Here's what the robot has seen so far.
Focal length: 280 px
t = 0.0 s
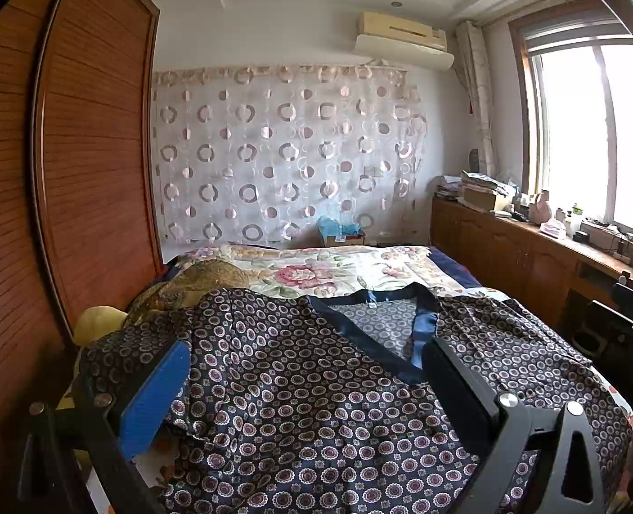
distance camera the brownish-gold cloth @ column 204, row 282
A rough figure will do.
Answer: The camera is 41 centimetres from the brownish-gold cloth @ column 204, row 282.
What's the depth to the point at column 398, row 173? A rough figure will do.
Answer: Roughly 213 centimetres.
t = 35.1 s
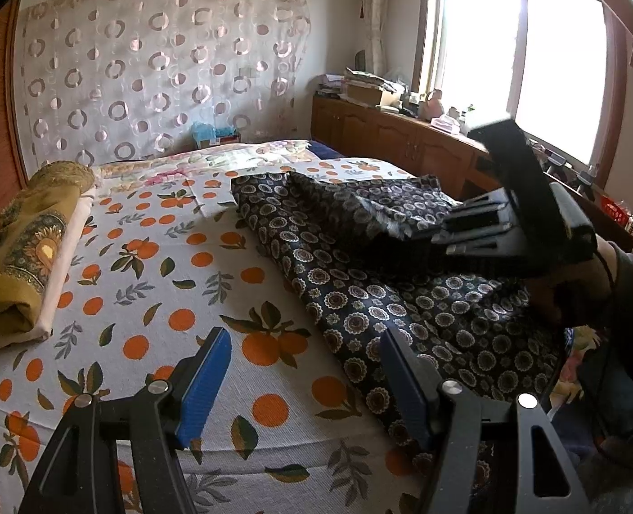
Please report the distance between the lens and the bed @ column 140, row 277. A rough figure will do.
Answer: Roughly 21 centimetres.
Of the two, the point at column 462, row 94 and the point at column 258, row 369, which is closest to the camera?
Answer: The point at column 258, row 369 is in front.
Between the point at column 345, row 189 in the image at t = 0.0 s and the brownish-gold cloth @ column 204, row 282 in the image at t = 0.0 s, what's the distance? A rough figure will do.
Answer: Close to 188 centimetres.
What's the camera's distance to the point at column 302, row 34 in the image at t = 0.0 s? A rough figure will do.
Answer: The point at column 302, row 34 in the image at t = 0.0 s sits about 166 centimetres away.
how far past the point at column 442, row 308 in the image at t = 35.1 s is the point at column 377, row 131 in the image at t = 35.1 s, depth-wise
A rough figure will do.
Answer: By about 150 centimetres.
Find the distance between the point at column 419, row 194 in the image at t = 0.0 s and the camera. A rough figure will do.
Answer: Roughly 222 centimetres.
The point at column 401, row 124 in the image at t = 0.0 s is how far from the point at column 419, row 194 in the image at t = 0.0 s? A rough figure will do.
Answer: Somewhere around 61 centimetres.
